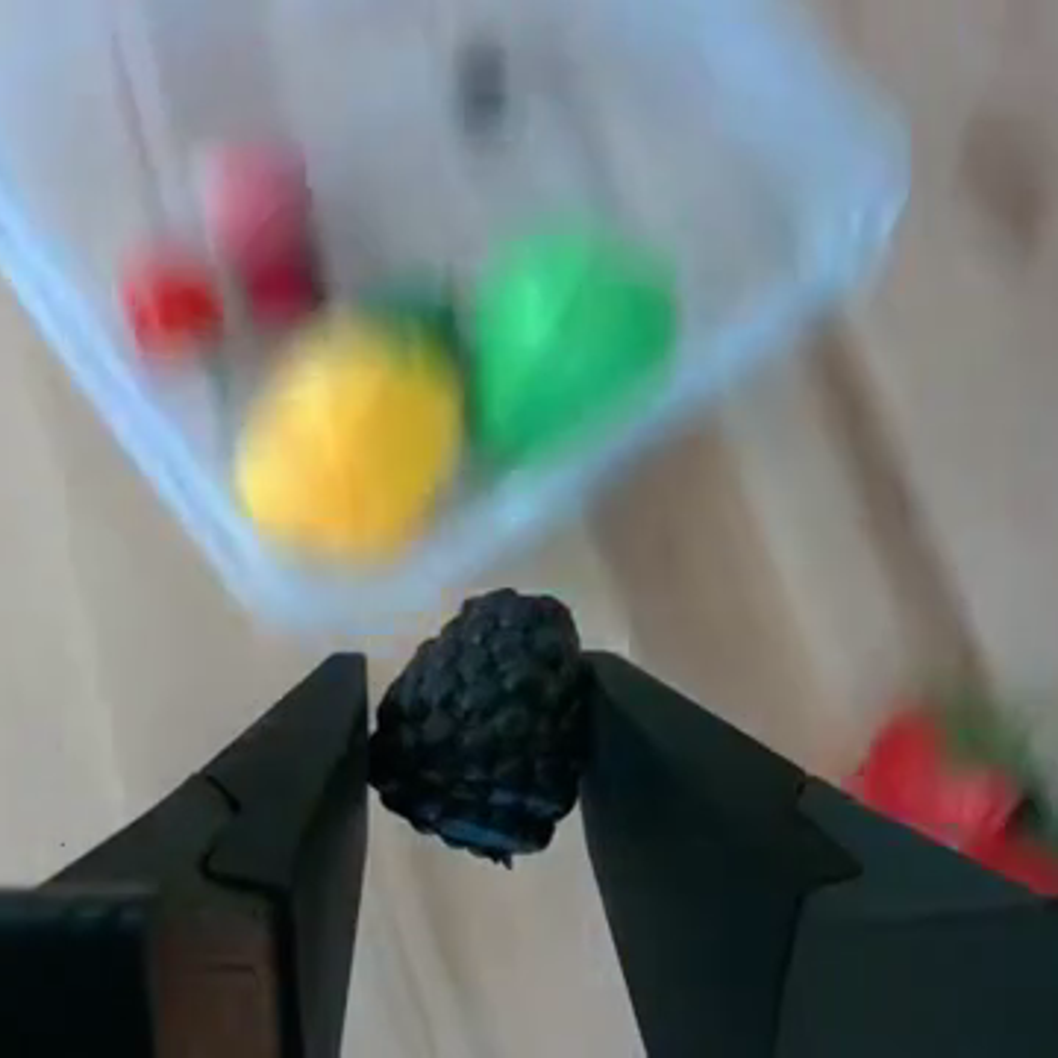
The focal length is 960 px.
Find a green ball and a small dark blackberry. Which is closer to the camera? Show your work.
Green ball: pixel (574, 304), depth ≈ 22.9 cm
Small dark blackberry: pixel (483, 718), depth ≈ 9.6 cm
Comparison: 9.6 < 22.9
Closer: small dark blackberry
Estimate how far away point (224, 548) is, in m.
0.258
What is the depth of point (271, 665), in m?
0.251
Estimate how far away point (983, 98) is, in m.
0.288
